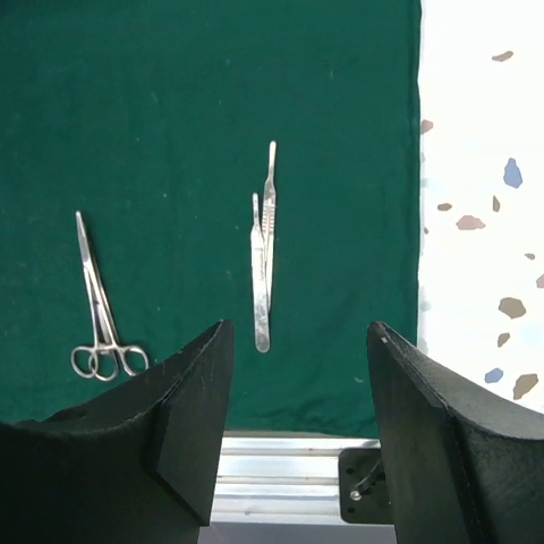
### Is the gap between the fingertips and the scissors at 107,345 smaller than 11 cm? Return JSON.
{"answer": false}

